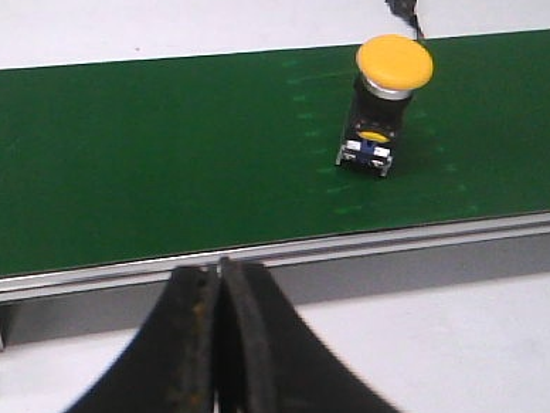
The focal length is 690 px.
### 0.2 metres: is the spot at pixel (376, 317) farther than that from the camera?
Yes

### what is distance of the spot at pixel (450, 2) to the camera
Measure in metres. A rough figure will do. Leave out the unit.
0.63

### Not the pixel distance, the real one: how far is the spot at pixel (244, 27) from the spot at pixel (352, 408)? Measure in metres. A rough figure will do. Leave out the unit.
0.53

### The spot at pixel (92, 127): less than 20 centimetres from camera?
No

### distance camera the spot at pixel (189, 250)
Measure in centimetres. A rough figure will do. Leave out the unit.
36

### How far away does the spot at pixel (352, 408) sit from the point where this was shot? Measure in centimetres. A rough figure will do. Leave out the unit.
8

